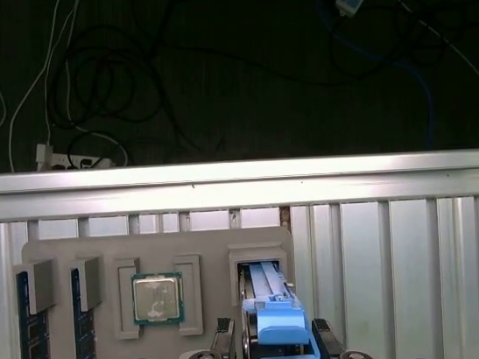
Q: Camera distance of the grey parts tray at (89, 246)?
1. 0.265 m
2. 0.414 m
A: 1
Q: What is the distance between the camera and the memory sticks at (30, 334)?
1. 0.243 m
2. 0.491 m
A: 1
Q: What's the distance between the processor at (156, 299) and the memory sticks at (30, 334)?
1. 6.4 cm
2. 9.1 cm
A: 2
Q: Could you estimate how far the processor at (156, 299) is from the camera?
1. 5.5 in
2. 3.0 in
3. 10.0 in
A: 3
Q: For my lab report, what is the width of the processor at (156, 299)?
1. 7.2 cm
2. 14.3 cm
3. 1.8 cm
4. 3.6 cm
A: 4
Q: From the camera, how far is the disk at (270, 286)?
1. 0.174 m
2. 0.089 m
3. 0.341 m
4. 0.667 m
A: 1
